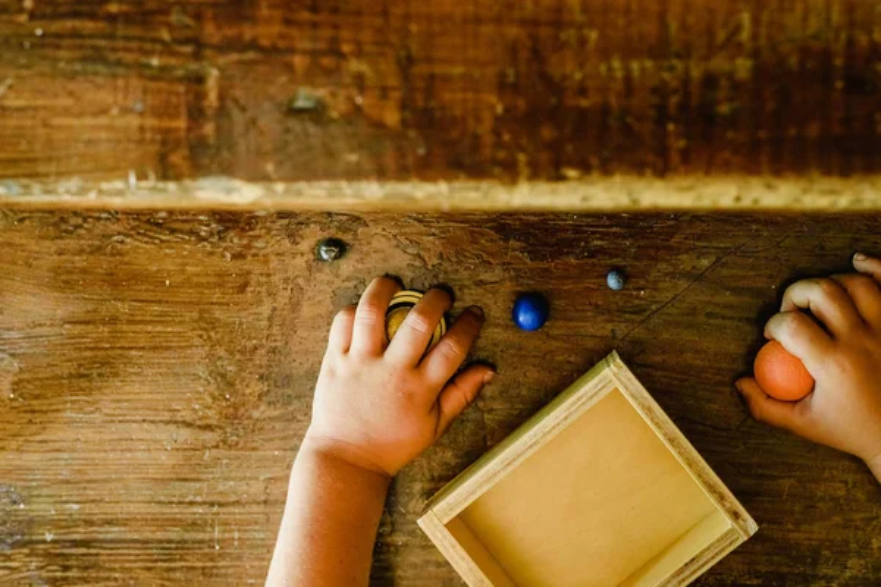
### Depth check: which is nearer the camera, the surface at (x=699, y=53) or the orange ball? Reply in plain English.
It's the surface at (x=699, y=53).

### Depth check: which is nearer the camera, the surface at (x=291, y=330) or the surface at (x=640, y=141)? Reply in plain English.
It's the surface at (x=640, y=141).

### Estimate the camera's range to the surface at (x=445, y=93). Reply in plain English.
It's about 34.9 centimetres away.

